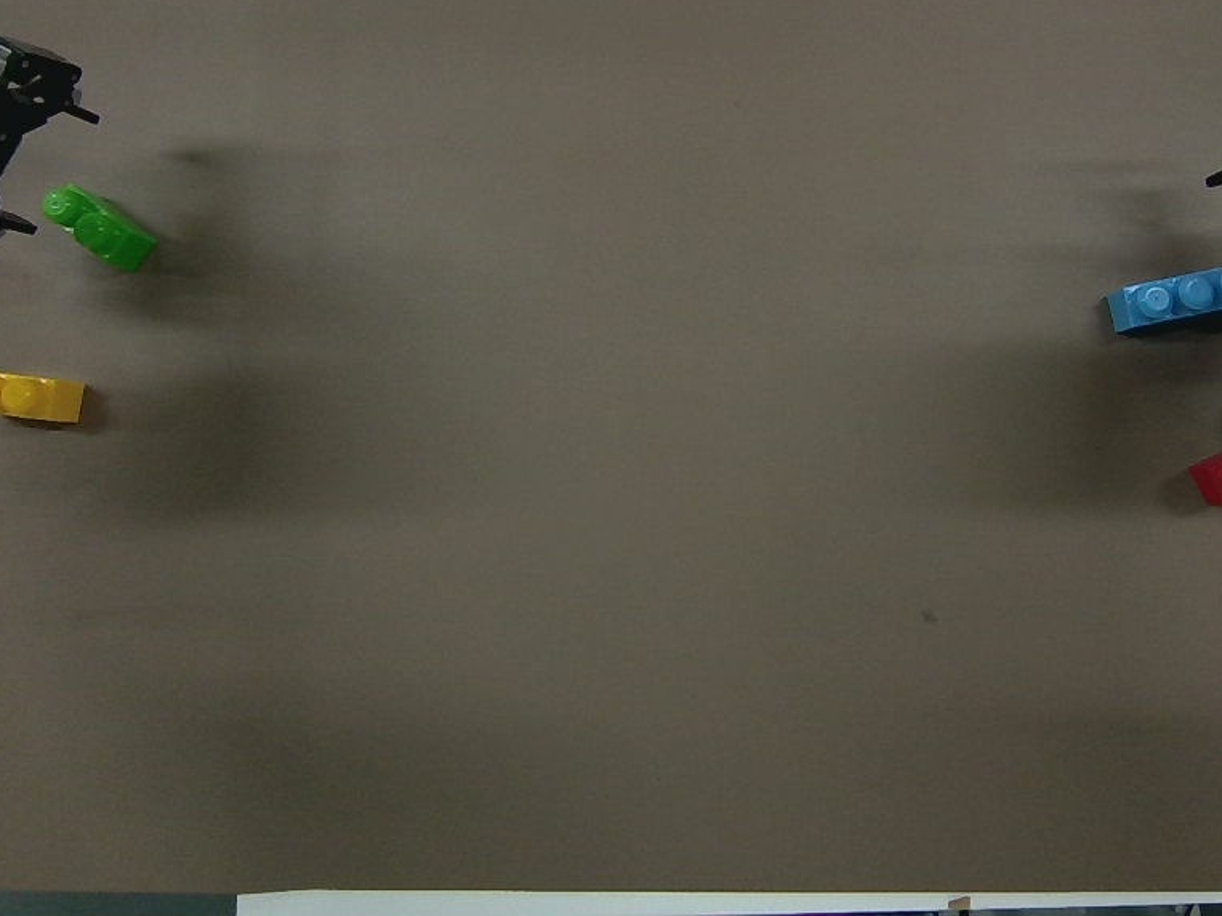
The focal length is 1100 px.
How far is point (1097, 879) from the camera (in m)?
0.815
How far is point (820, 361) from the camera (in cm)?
85.3
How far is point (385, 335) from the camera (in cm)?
86.0
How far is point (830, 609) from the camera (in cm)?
83.7
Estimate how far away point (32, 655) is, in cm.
82.7
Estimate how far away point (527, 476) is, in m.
0.846
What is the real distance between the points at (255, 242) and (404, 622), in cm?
31.7
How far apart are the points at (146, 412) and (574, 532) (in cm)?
34.4
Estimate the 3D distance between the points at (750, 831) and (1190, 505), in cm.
41.5
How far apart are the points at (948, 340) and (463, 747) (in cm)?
48.0
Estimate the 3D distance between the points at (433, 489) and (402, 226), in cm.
20.9
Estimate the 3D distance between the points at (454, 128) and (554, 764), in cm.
50.0
